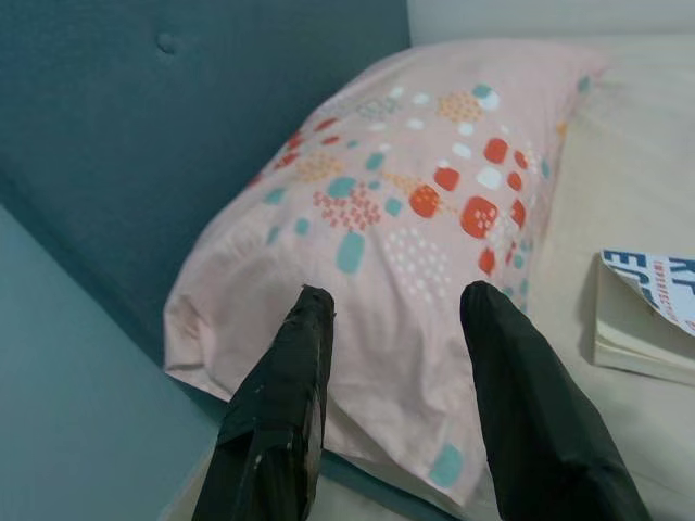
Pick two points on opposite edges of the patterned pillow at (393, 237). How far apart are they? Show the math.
True size: about 29.6 cm
Opposite edges: (243, 193), (525, 277)
Apparent size = sqrt((525 - 243)^2 + (277 - 193)^2) = 294 px
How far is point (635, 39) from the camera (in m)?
0.83
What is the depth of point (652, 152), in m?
0.59
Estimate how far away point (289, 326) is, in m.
0.09
